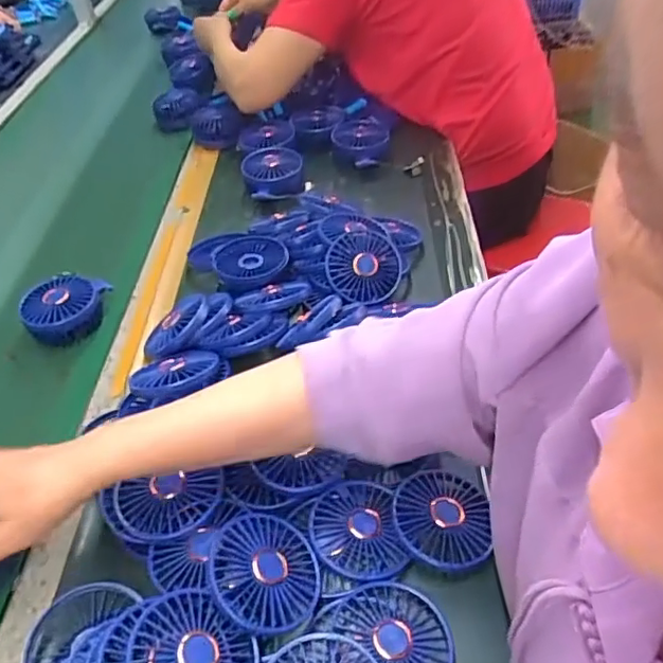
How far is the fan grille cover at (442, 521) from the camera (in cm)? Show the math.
Edges: (441, 470), (441, 571)
Physical size ≈ 8.4 cm
Apparent size = 571 - 470 = 101 px
Focal length ≈ 610 px
Depth = focal length · physical size / apparent size = 610 · 8.4 / 101 = 50.7 cm
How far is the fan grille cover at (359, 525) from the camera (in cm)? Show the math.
Edges: (308, 532), (398, 533)
Physical size ≈ 7.4 cm
Apparent size = √((398 - 308)² + (533 - 532)²) = 90 px
Depth = focal length · physical size / apparent size = 610 · 7.4 / 90 = 50.2 cm
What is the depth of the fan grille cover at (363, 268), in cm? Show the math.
Edges: (324, 268), (403, 268)
Physical size ≈ 9.2 cm
Apparent size = 403 - 324 = 79 px
Depth = focal length · physical size / apparent size = 610 · 9.2 / 79 = 71.0 cm
